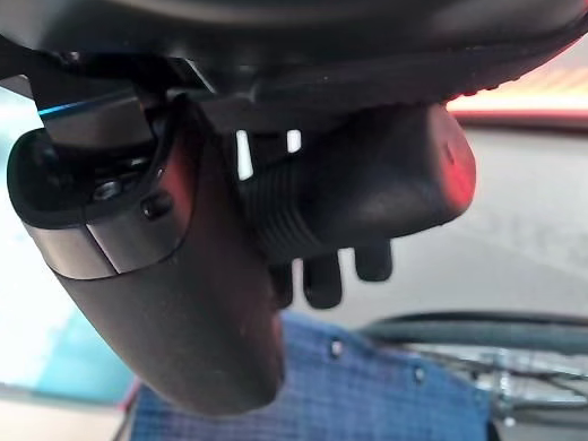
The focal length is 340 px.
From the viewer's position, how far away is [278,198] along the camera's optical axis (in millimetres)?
87

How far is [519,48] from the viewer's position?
2.22 inches

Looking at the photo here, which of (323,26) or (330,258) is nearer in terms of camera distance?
(323,26)

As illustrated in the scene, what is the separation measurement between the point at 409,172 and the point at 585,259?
2.836ft

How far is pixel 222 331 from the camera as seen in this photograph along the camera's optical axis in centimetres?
7.3

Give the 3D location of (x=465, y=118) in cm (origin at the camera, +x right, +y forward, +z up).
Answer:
(55.2, 115.7, 33.0)

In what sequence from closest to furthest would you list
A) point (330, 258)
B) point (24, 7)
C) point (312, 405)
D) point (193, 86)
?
point (24, 7)
point (193, 86)
point (330, 258)
point (312, 405)

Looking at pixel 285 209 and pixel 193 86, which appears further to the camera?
pixel 285 209

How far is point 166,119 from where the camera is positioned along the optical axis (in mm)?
62

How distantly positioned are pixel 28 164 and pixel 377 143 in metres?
0.07

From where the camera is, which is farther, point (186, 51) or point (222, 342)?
point (222, 342)

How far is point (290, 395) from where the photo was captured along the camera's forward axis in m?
0.23

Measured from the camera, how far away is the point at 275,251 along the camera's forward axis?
8.9 centimetres

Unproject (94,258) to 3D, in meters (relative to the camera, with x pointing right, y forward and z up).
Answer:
(-0.034, 0.056, -0.006)

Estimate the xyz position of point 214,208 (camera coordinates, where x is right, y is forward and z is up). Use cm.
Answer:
(-1.6, 6.9, 0.3)

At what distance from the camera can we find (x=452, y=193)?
0.08 metres

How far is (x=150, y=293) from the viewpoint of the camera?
0.06m

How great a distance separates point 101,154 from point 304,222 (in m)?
0.05

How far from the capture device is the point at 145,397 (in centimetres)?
15.3

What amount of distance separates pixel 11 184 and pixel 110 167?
1.7 centimetres

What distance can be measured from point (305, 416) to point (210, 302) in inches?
8.18

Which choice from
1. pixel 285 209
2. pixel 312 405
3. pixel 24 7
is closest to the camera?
pixel 24 7
